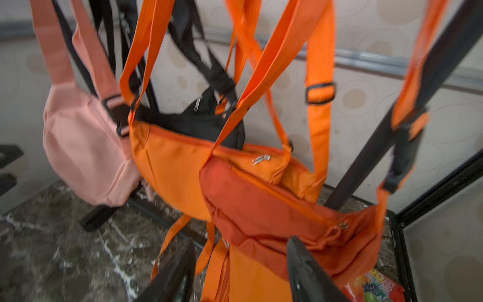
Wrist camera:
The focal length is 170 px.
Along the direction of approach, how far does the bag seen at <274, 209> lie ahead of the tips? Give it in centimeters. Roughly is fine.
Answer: ~14 cm
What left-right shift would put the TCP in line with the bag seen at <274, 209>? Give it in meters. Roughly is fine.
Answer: 0.05 m right
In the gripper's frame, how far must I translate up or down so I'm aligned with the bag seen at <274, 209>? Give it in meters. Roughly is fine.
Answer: 0.11 m down
